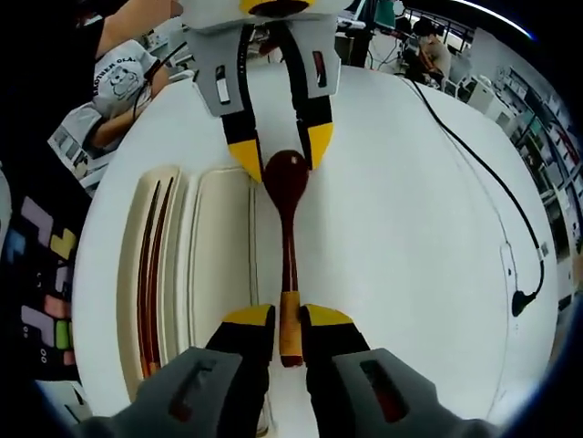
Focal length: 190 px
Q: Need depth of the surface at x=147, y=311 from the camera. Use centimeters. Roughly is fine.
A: 11 cm
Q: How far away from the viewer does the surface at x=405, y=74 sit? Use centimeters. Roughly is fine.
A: 116 cm
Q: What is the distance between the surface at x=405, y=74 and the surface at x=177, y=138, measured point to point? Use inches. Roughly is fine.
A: 79 in
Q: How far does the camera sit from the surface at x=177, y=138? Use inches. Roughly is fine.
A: 8 in
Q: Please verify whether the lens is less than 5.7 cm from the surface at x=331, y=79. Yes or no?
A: no
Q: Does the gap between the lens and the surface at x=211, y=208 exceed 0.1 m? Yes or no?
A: yes
